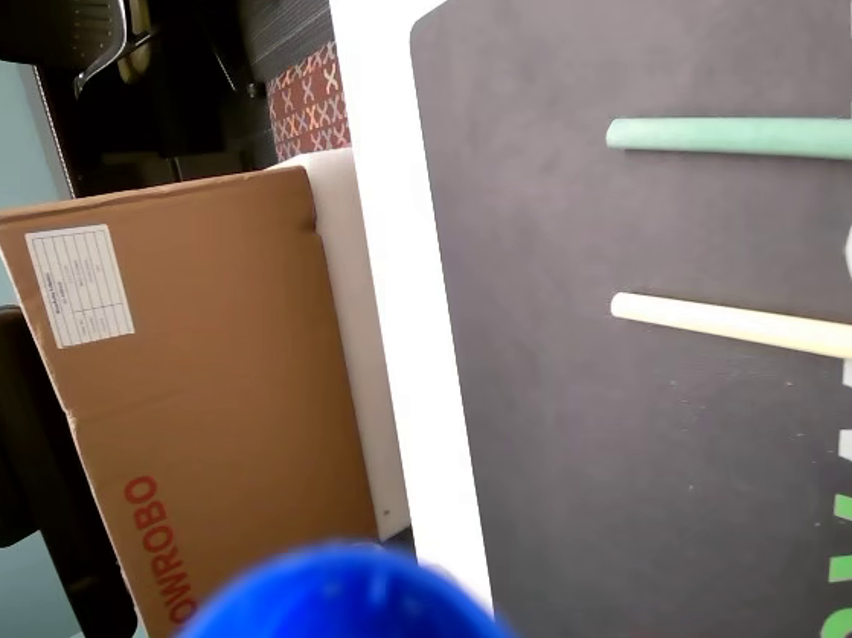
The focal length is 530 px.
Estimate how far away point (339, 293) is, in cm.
47.2
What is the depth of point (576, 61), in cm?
19.5
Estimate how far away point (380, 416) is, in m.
0.525
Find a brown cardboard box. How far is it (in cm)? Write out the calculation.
Pixel: (203, 411)
Edge pixels: (143, 191), (283, 549)
Apparent size = sqrt((283 - 143)**2 + (549 - 191)**2) = 384 px
Physical size ~ 33.0 cm
Distance from the camera = focal length * physical size / apparent size = 530 * 33.0 / 384 = 45.5 cm
